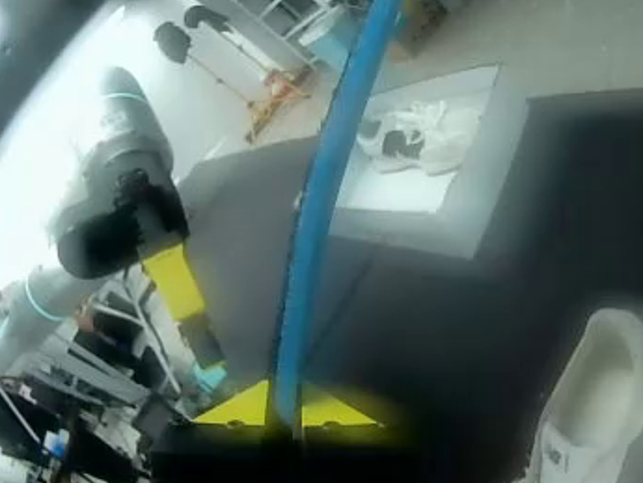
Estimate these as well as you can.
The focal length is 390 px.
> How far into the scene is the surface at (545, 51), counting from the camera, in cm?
approx. 176.8 cm
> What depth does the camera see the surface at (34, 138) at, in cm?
approx. 339.8 cm
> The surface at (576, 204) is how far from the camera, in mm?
approx. 411 mm
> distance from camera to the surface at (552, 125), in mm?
approx. 498 mm
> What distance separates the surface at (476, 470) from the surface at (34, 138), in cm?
approx. 471.8 cm
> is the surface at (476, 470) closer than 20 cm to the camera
no
